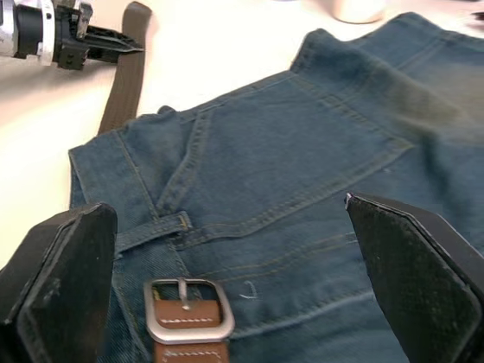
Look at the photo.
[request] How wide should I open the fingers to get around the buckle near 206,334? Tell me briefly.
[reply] Best guess: 0.04 m.
